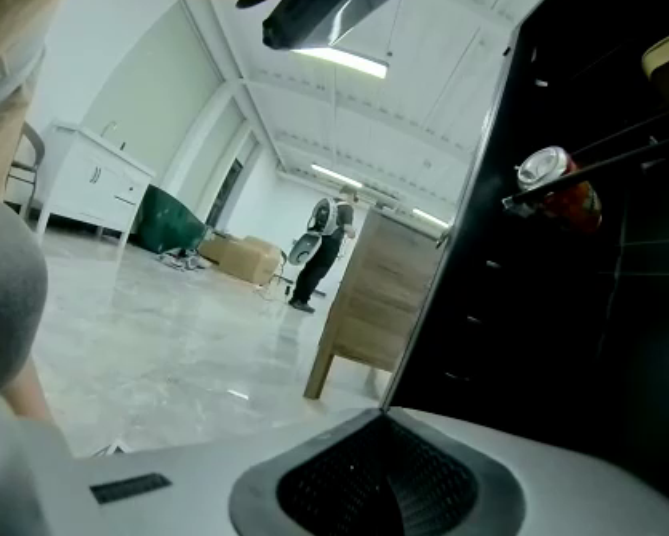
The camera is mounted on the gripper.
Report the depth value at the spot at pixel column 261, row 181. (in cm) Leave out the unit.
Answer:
553.0
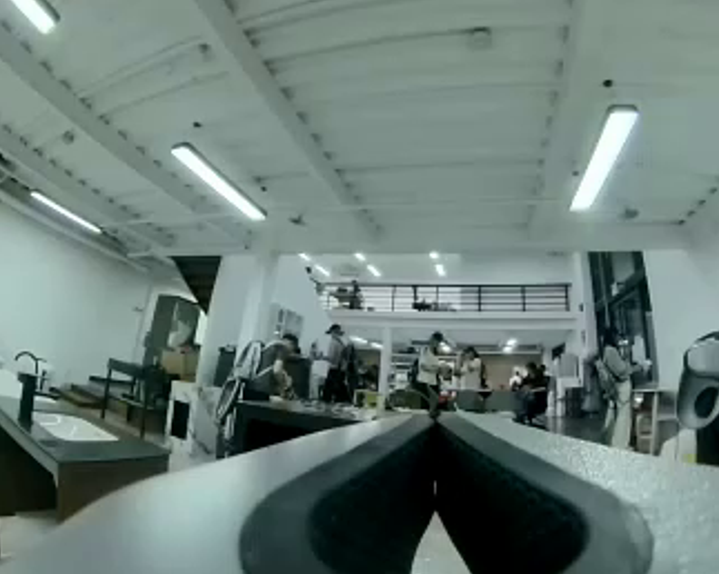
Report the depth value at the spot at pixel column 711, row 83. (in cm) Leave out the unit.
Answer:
118.7
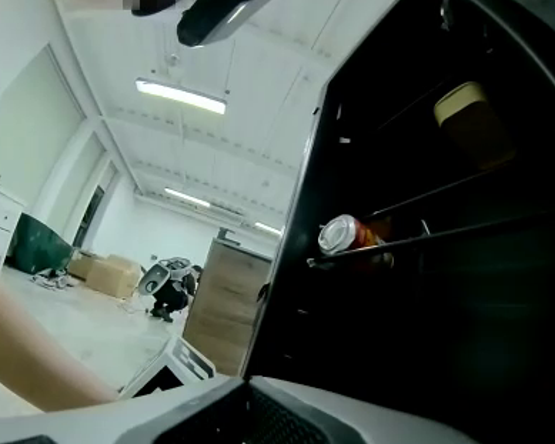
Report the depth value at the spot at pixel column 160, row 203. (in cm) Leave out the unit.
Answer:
506.8
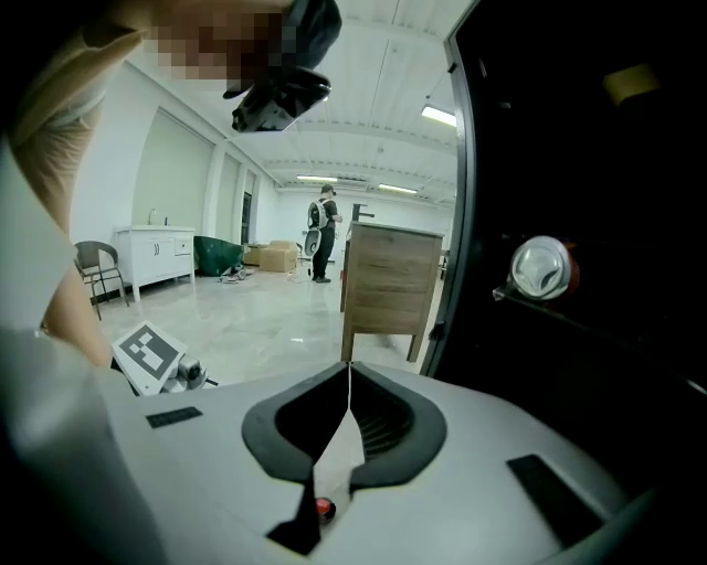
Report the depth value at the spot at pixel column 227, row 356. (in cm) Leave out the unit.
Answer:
76.6
